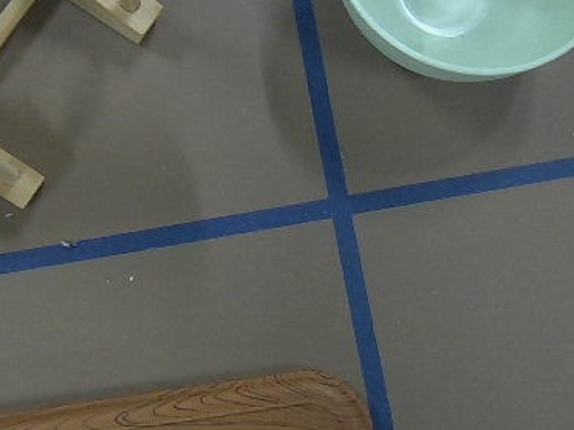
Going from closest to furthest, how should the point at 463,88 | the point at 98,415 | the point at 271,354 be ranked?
1. the point at 98,415
2. the point at 271,354
3. the point at 463,88

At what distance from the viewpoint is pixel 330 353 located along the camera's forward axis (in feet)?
1.154

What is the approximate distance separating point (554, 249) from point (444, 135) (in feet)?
0.264

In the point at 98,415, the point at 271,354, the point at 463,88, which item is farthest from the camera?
the point at 463,88

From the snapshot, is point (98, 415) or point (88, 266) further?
point (88, 266)

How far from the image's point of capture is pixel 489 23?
365 mm

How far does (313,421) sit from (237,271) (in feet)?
0.265

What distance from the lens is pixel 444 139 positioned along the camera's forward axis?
0.371 metres

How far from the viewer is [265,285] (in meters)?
0.355

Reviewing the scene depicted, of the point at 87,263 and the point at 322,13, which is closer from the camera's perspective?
the point at 87,263

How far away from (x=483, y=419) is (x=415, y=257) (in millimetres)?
86

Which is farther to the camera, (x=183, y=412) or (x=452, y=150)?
(x=452, y=150)

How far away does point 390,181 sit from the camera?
0.367 metres

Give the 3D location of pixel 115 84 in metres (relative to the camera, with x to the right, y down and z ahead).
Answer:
(-0.087, -0.066, 0.364)

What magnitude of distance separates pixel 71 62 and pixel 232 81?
0.269 feet

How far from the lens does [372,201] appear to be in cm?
36.5

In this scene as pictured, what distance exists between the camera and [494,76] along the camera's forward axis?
0.318 m

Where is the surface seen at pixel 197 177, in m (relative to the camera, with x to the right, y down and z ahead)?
(-0.045, -0.019, 0.360)

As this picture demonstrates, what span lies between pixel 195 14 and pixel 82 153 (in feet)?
0.303

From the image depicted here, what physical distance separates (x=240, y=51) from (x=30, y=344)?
0.180m

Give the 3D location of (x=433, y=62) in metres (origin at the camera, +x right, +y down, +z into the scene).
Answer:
(0.063, -0.066, 0.314)

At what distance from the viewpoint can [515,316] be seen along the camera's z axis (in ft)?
1.185

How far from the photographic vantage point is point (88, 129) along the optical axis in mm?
360
